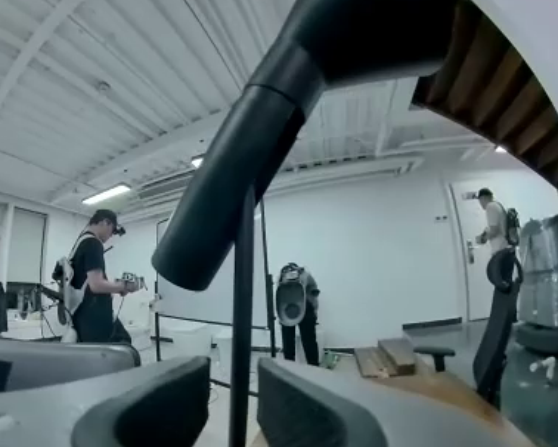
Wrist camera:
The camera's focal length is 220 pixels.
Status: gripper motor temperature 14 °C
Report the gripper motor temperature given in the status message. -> The gripper motor temperature is 14 °C.
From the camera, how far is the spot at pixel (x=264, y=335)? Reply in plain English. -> 3.13 m from the camera.
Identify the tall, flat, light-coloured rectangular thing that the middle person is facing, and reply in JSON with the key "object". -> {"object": "whiteboard or blank panel on a dark frame"}
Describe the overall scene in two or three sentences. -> This is a wide, distorted view of a bright indoor room with white walls and a ribbed white ceiling. Three people wearing backpacks stand in different parts of the room, and a large black tube-like object hangs close to the camera. Dark gripper jaws are visible along the bottom edge.
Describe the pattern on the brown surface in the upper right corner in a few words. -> Parallel ridges or slats
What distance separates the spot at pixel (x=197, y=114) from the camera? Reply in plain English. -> Approximately 2.29 m.
